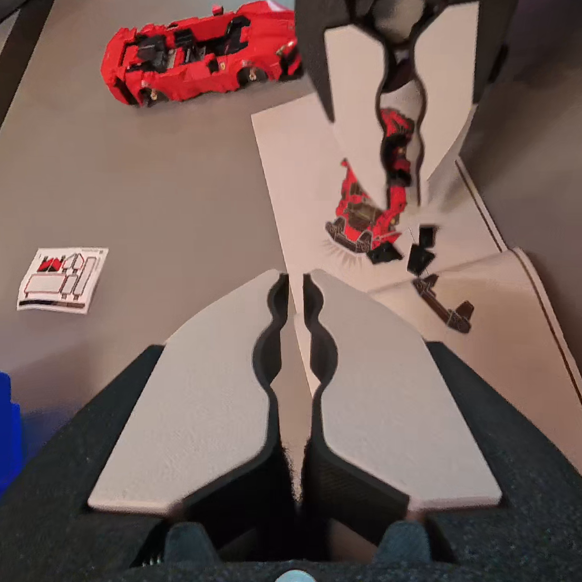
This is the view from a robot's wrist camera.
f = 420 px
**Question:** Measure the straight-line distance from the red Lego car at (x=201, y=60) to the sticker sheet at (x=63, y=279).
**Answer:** 199 mm

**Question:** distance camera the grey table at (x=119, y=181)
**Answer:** 348 mm

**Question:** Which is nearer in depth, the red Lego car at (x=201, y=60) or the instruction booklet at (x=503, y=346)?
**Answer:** The instruction booklet

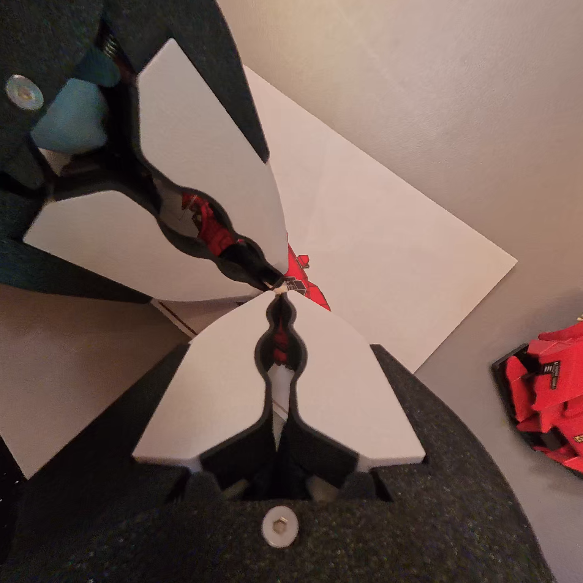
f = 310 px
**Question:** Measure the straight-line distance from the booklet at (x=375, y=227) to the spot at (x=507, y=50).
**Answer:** 89 mm

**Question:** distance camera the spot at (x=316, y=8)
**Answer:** 156 mm

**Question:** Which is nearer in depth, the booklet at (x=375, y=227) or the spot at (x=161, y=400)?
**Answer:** The spot at (x=161, y=400)

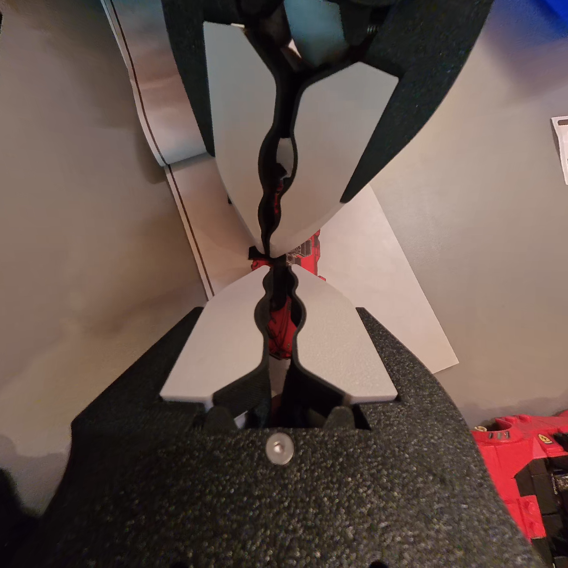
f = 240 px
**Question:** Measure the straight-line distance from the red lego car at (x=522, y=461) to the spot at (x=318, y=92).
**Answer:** 176 mm

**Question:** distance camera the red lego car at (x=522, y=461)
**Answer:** 109 mm

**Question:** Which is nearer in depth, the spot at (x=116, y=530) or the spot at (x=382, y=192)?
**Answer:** The spot at (x=116, y=530)

